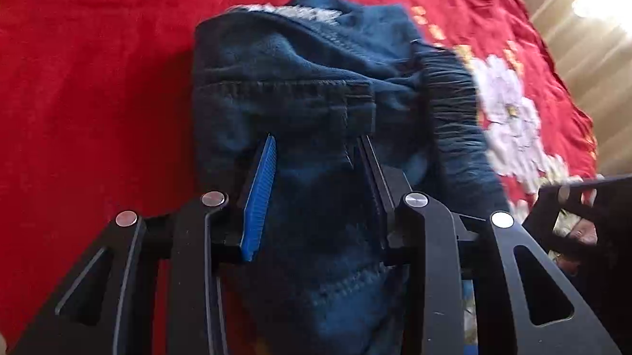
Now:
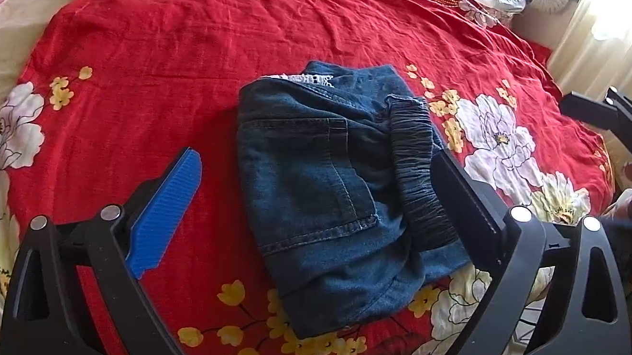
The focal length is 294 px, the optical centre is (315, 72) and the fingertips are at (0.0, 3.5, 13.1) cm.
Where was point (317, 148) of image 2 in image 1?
[330, 131]
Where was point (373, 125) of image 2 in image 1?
[403, 82]
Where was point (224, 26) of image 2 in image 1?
out of view
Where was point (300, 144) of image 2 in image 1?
[302, 124]
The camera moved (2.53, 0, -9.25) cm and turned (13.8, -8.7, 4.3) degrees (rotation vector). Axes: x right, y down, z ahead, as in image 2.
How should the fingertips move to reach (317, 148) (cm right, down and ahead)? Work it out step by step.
Same point in image 1: (330, 131)
Lens distortion: small
With the camera's turn undone = (330, 131) rotated by (-13.8, 8.7, -4.3) degrees = (387, 209)
Disparity in x = 387 - 317 = 70 px
Pixels from centre = 387 - 315 = 72 px
Depth = (focal length * move right - pixels from centre * move ahead) / disparity = (294 * 2.53 - 72 * (-9.25)) / 70 = (743.82 - (-666)) / 70 = 1409.82 / 70 = 20.1 cm
Right of the camera ~ 0.1 cm
Down from the camera ~ 5.4 cm
From the fingertips = (right, down, depth) - fingertips = (0.1, 5.4, 20.1) - (0.0, 3.5, 13.1) = (0.1, 1.9, 7.0) cm
Would closing now pinch that exact spot? no
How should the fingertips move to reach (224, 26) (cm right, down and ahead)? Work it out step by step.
Same point in image 1: out of view, so can't triangulate
Depth by eye ~ 33.9 cm
Right of the camera ~ -11.0 cm
Down from the camera ~ -5.5 cm
From the fingertips = (right, down, depth) - fingertips = (-11.0, -5.5, 33.9) - (0.0, 3.5, 13.1) = (-11.0, -9.0, 20.8) cm
Would closing now pinch that exact spot? no
